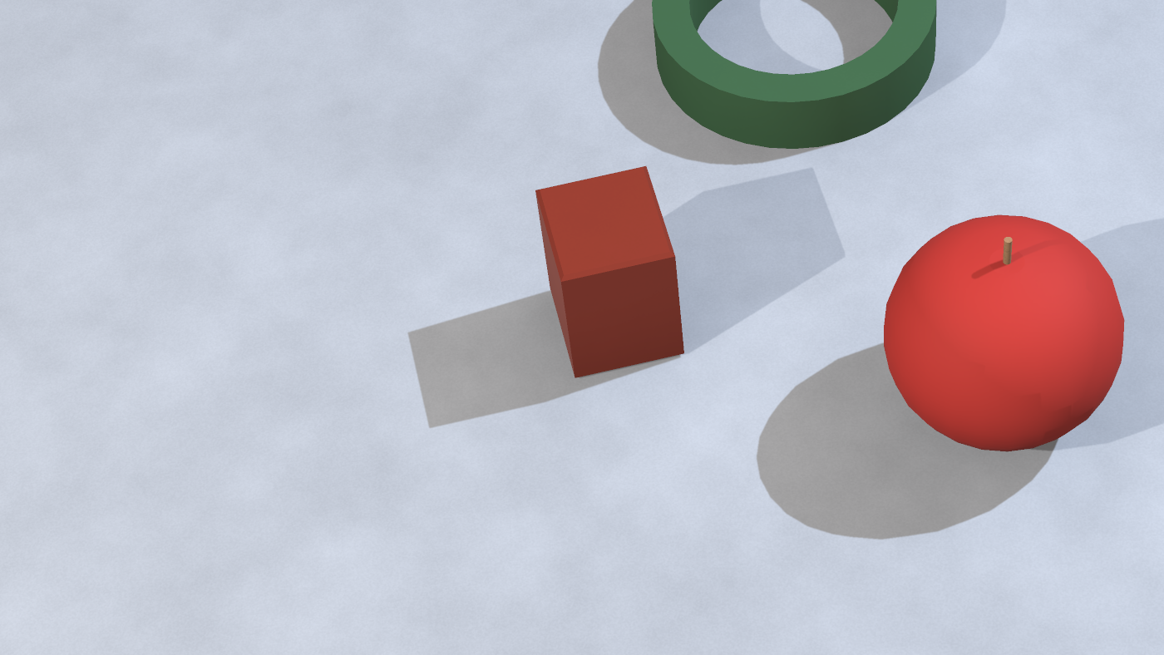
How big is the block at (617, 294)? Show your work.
Real span ≈ 6.5 cm
Endpoints: (591, 178), (633, 364)
Apparent span = √((633 - 591)² + (364 - 178)²) = 191 px
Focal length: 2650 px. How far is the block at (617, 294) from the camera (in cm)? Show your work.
Distance from the camera = focal length × real span / apparent span = 2650 × 6.5 / 191 = 90.2 cm
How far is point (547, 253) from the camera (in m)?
0.887
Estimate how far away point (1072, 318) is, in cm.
81.0
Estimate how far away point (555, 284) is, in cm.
88.1
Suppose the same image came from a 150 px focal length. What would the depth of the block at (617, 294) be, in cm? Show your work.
Distance from the camera = focal length × real span / apparent span = 150 × 6.5 / 191 = 5.1 cm
